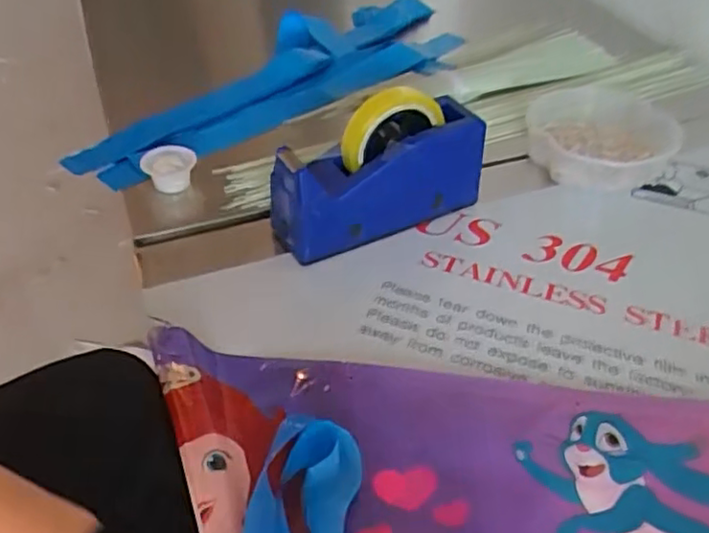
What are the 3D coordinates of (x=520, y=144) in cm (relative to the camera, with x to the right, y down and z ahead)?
(19.2, -14.1, 75.3)

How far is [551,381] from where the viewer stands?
20.01 inches

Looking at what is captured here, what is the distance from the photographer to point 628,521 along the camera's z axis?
42.4 centimetres

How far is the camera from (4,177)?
1.476 meters

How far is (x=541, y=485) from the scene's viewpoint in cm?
43.8

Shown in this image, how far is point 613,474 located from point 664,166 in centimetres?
37.4

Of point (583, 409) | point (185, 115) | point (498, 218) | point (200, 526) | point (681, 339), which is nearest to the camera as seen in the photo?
point (200, 526)

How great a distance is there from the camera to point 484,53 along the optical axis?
884 millimetres

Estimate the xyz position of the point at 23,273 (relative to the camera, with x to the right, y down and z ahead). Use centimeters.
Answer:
(-62.4, 1.4, 123.0)

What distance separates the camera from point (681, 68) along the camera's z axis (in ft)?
2.893

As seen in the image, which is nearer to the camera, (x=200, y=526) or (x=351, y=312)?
(x=200, y=526)

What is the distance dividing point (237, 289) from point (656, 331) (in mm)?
358

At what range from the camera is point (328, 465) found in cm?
41.3

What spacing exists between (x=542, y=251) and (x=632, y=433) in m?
0.204

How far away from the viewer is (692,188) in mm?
697

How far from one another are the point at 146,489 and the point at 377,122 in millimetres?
344

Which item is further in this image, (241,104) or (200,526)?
(241,104)

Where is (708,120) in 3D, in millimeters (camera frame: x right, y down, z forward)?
(435, -179, 800)

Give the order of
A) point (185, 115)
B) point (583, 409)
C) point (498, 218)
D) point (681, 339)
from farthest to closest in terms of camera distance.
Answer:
point (185, 115)
point (498, 218)
point (681, 339)
point (583, 409)

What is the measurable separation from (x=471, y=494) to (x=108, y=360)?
0.279 metres

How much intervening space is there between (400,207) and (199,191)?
8.34 inches

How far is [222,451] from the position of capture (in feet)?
1.474

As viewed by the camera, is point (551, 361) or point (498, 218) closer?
point (551, 361)
